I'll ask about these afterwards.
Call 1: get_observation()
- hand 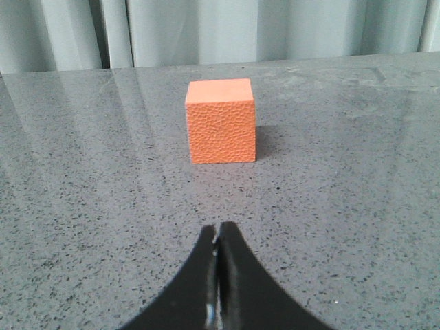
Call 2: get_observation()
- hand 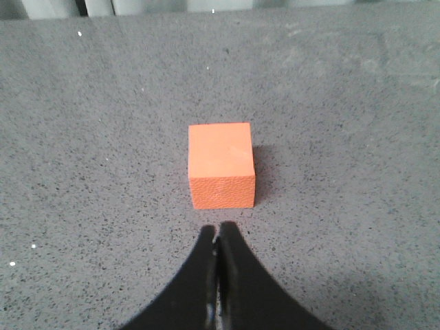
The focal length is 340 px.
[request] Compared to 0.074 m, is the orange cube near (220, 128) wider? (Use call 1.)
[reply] no
